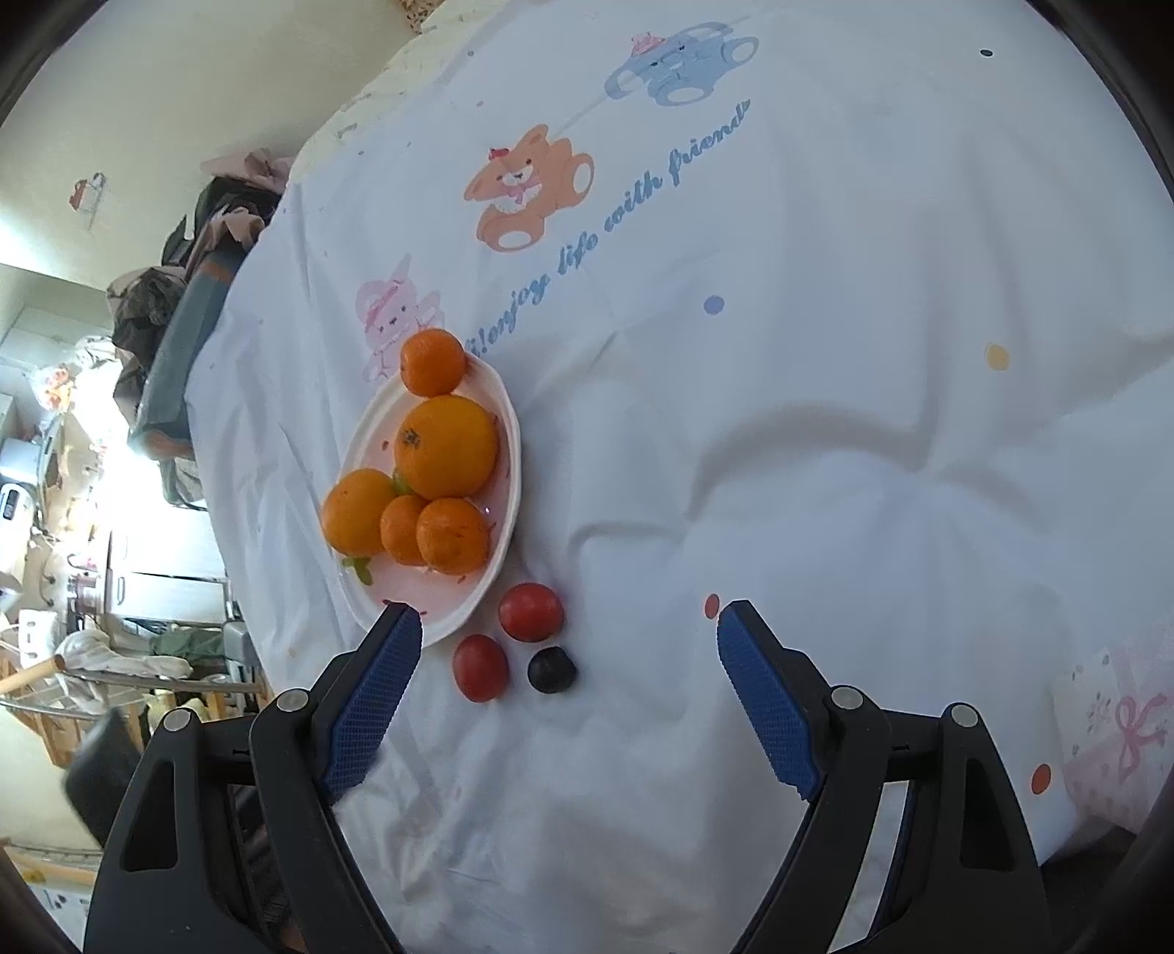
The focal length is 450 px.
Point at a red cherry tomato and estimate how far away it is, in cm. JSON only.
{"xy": [532, 614], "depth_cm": 21.1}
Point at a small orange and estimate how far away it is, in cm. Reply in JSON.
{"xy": [450, 528], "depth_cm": 23.6}
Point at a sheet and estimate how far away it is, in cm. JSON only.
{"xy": [821, 316], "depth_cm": 16.0}
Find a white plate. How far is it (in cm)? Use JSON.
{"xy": [381, 425], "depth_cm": 33.4}
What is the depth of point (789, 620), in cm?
15.4
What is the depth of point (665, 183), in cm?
21.7
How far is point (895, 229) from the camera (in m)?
0.137
